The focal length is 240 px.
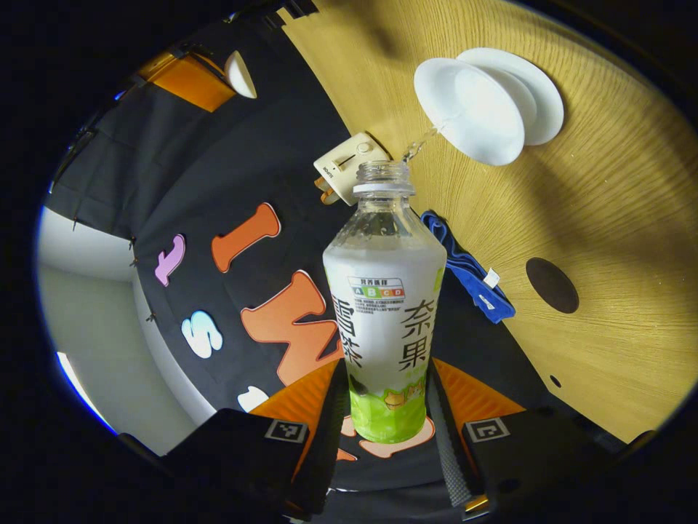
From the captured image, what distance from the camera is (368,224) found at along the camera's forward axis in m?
0.094

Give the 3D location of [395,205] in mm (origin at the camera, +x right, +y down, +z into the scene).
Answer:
(19, -27, 95)

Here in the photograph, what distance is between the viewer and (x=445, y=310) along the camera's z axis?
54.8 cm

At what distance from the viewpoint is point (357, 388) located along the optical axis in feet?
0.374

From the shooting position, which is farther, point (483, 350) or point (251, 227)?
point (251, 227)

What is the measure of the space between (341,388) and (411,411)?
0.047 m

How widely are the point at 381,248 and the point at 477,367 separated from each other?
647mm

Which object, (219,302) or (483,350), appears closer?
(483,350)

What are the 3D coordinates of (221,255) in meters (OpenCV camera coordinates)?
(-0.454, -0.029, 0.736)

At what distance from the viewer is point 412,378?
104mm

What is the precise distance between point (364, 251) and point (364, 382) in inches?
3.12

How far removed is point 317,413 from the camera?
8.4 centimetres

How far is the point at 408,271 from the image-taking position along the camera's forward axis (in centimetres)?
8.2

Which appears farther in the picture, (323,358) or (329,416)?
(323,358)

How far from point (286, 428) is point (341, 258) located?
8.2 centimetres

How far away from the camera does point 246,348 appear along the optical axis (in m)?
0.727

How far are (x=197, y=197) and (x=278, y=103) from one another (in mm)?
484

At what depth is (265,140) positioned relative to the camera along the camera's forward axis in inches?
25.77

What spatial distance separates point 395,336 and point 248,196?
2.547ft

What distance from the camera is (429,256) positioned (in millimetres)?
83

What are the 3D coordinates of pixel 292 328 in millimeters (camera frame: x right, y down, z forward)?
(-177, 227, 670)

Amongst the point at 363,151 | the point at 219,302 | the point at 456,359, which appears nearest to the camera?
the point at 363,151

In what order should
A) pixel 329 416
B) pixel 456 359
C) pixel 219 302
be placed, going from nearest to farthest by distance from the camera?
pixel 329 416 < pixel 456 359 < pixel 219 302
